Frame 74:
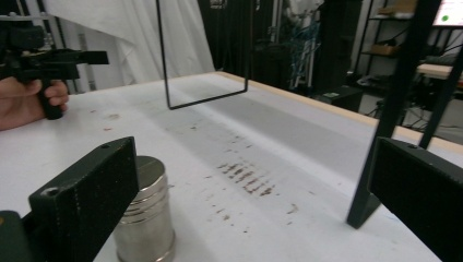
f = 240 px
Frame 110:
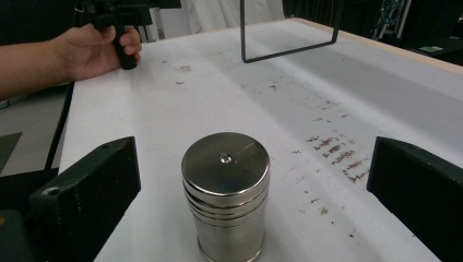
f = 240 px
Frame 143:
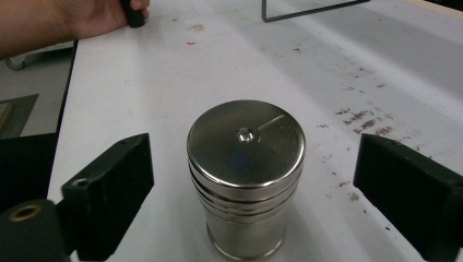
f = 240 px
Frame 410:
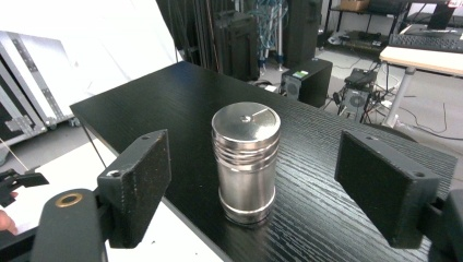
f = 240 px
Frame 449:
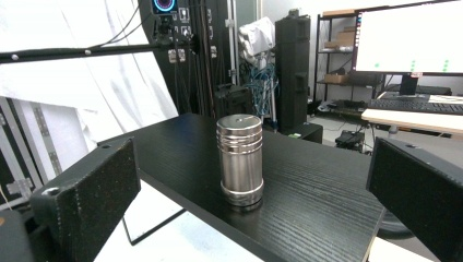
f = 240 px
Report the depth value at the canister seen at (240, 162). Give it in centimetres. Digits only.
20.7

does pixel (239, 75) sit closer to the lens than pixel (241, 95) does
No.

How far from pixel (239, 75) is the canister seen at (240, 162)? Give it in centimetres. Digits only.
263.3

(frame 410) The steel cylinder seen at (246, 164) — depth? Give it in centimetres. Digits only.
13.5

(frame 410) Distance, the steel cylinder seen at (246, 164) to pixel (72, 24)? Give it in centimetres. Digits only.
178.7

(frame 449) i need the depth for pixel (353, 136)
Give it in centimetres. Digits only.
162.4

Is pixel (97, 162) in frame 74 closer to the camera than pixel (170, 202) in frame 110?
Yes.

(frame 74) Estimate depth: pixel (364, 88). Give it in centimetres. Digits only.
288.4

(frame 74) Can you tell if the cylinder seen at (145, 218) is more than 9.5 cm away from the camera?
Yes.

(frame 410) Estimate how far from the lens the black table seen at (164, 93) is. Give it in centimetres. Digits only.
34.4

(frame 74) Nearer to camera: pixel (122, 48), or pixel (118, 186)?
pixel (118, 186)

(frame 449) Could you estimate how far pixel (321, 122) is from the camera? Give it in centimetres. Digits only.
296.0

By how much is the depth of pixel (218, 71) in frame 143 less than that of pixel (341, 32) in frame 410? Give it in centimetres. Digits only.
262.4

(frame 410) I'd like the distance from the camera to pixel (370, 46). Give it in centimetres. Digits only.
250.6

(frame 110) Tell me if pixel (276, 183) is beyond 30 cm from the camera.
No.

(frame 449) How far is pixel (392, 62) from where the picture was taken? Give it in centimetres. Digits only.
134.8

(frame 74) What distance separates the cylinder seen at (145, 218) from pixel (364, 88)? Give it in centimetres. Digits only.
326.2

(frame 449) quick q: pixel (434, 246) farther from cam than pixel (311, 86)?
No.

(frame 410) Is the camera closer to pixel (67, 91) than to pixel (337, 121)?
No.

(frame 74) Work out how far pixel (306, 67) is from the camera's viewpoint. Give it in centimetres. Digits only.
244.9

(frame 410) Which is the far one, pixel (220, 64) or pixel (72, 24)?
pixel (220, 64)

